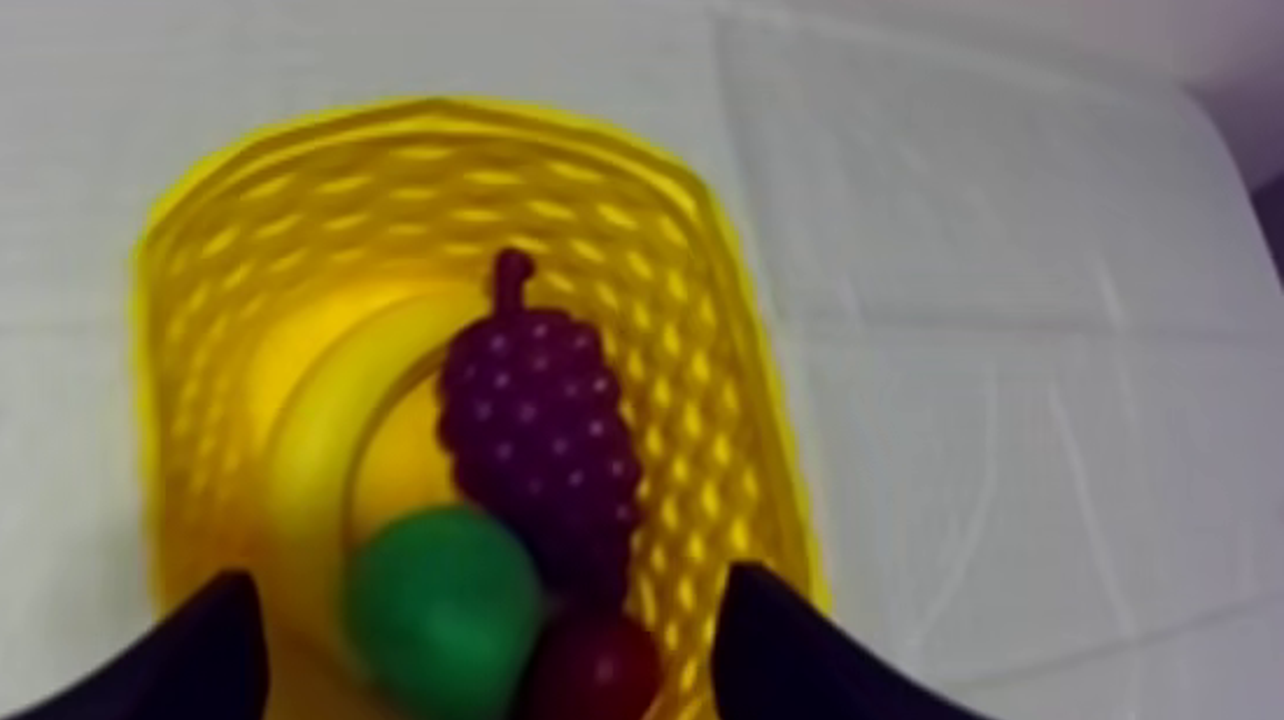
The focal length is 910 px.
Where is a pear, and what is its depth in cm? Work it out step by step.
Pixel: (439, 616)
Edges: (374, 539), (515, 684)
Size in the image = √((515 - 374)² + (684 - 539)²) = 202 px
Actual size ≈ 6.1 cm
Depth = focal length · actual size / size in the image = 910 · 6.1 / 202 = 27.5 cm
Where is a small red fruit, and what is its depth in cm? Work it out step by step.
Pixel: (600, 674)
Edges: (530, 670), (660, 683)
Size in the image = √((660 - 530)² + (683 - 670)²) = 131 px
Actual size ≈ 3.9 cm
Depth = focal length · actual size / size in the image = 910 · 3.9 / 131 = 27.1 cm
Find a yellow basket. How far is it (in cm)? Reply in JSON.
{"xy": [415, 168], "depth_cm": 27.8}
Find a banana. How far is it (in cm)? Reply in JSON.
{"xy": [315, 427], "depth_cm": 30.1}
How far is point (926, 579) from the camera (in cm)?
36.0
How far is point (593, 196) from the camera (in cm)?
28.8
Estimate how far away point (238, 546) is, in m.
0.27
